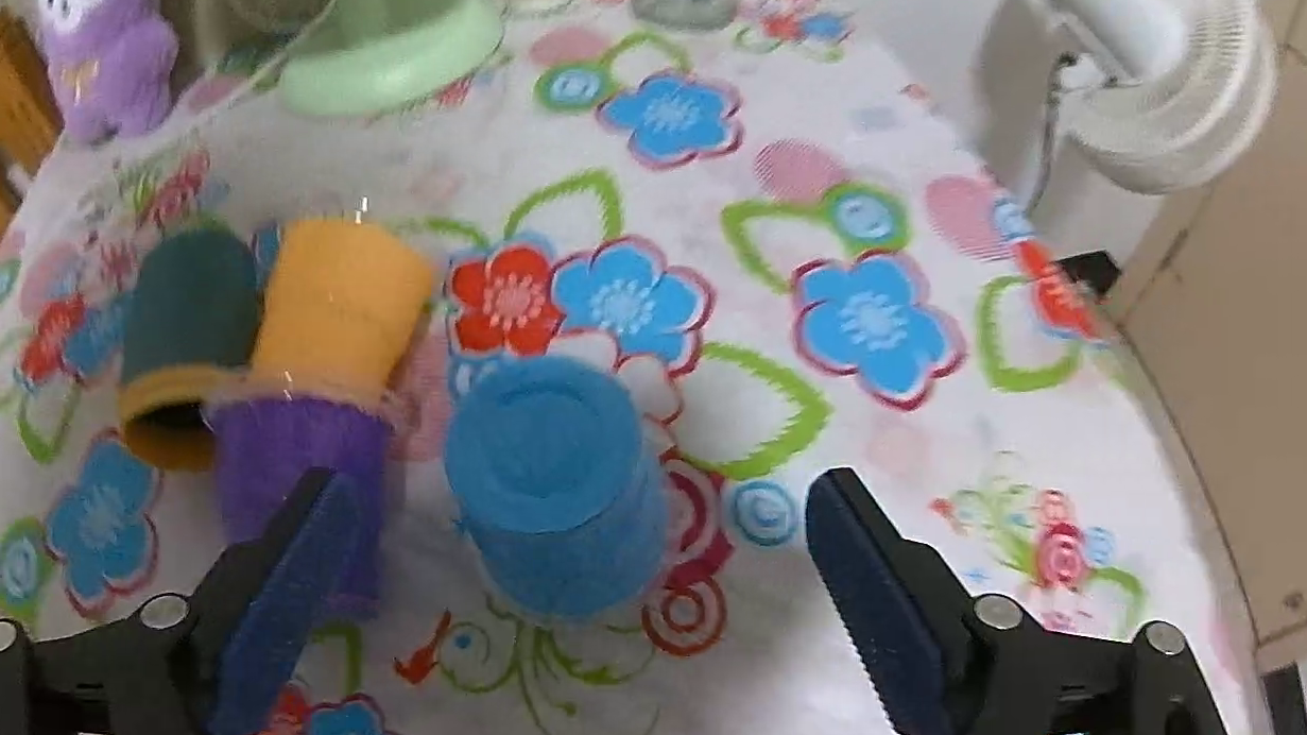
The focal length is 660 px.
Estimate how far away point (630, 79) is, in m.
0.401
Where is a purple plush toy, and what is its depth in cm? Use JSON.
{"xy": [108, 41], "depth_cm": 38.4}
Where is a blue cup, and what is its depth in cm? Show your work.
Location: (551, 467)
Endpoints: (464, 524), (649, 449)
Size in pixels = sqrt((649 - 464)^2 + (524 - 449)^2) = 200 px
Real size ≈ 5.1 cm
Distance from the camera = focal length * real size / size in pixels = 660 * 5.1 / 200 = 16.8 cm
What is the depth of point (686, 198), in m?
0.330
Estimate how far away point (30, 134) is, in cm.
46.1
